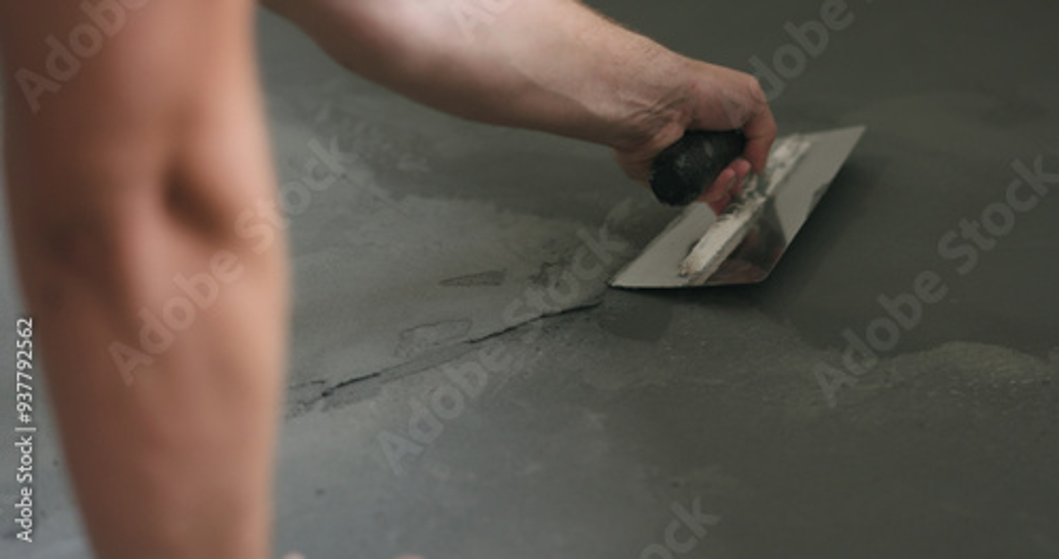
(1) Work out how far the black trowel handle @ (693, 164) is from the camera's viewpoint. Answer in metres. Round it.
Solution: About 1.5 m
